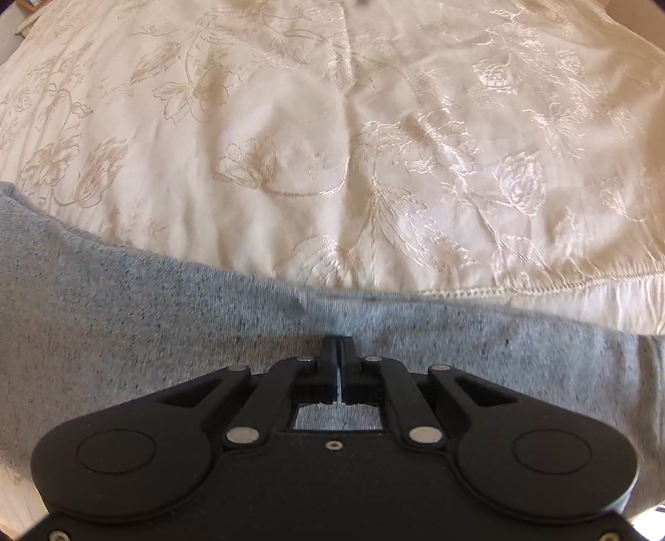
Query: Can you tell if the cream embroidered bedspread located at (332, 145) is closer to the camera than the grey knit pants located at (166, 316)?
Result: Nope
Query: Looking at this photo, what's the depth of point (98, 109)?
Result: Around 18.4 cm
Query: hey which is further back, point (176, 394) or point (557, 251)
Result: Point (557, 251)
Query: How far away does point (394, 290) sit from the point where this was shot?
Result: Around 16.4 cm
Query: Measure point (218, 44) to the cream embroidered bedspread located at (332, 145), straight line.
Result: Around 16.5 cm
Query: Checking: how far is point (218, 44) from my camera right now?
Result: Around 20.6 cm
Query: what depth is point (259, 232) at
Result: Around 16.8 cm
